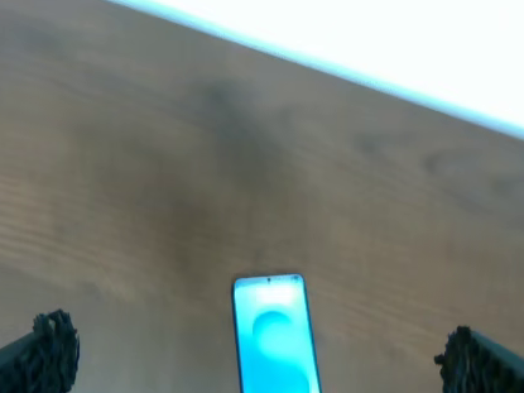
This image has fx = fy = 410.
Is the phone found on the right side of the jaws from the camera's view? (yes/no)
yes

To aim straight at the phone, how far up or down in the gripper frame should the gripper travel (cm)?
down: 23.7

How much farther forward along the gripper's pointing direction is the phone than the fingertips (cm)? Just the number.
19.3

